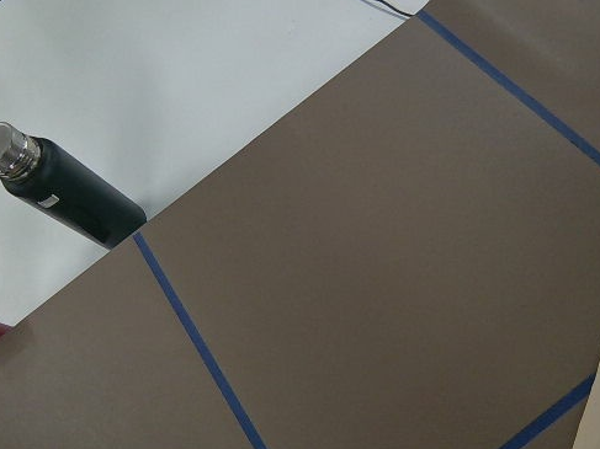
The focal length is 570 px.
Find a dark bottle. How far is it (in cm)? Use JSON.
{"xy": [37, 171], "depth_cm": 58.8}
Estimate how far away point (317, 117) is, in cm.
62.7
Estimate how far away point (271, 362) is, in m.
0.54
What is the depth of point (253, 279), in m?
0.58
